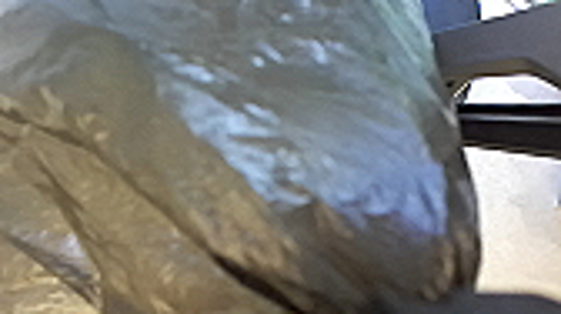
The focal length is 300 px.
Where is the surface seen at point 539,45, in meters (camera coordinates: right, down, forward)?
(0.149, -0.065, 0.174)

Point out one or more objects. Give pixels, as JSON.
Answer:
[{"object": "trash bag", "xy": [275, 151]}]

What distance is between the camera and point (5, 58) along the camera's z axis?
124 millimetres

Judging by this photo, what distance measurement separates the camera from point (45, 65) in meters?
0.12

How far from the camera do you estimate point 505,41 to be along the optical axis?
0.19 metres

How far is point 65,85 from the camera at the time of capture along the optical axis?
0.12 meters

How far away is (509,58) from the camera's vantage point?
0.611 ft

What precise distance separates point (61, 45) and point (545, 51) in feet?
0.80

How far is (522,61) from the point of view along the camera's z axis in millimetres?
182

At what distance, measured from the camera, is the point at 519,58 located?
0.598ft

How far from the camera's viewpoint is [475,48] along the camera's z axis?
0.643 ft

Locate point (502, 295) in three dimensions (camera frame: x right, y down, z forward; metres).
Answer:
(0.057, 0.035, 0.077)
